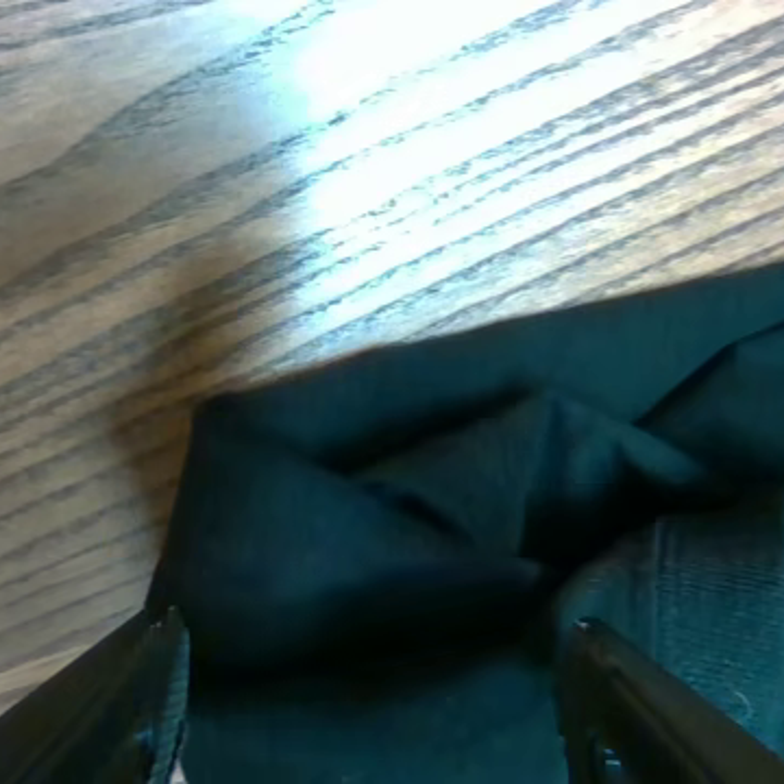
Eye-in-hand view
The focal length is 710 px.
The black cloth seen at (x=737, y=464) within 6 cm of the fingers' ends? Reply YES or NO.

NO.

